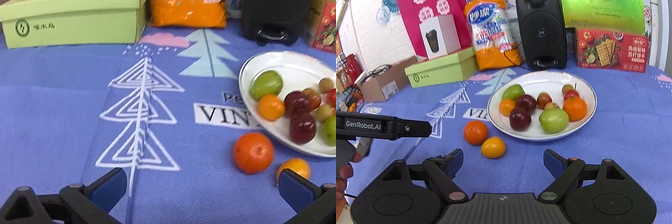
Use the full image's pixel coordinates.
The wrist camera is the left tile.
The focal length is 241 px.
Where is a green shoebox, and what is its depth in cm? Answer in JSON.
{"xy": [74, 17], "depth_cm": 32.7}
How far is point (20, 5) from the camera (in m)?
0.291
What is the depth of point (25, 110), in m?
0.240
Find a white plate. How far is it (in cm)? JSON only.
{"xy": [286, 63], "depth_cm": 36.6}
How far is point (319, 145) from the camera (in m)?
0.269
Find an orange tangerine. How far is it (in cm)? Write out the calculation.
Pixel: (252, 152)
Opposite edges: (234, 162), (272, 143)
Size in the image = sqrt((272 - 234)^2 + (162 - 143)^2) = 42 px
Actual size: about 4.2 cm
Distance = focal length * actual size / size in the image = 241 * 4.2 / 42 = 24.1 cm
